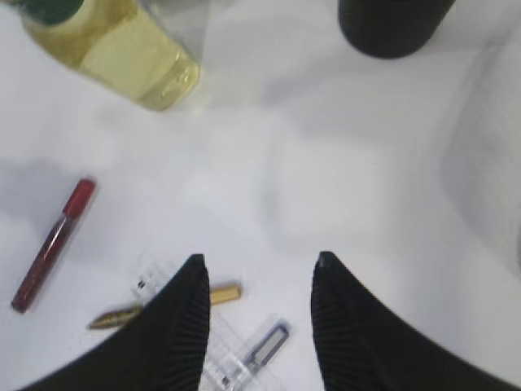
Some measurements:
How far to go forward till I'm level with the pen holder near 386,28?
18.6 cm.

So is the pen holder near 386,28 left of the fingers, or right of them?
Right.

For the pen holder near 386,28, give the up-or-down offset from the gripper's boresight in the wrist image.
5.4 cm up.

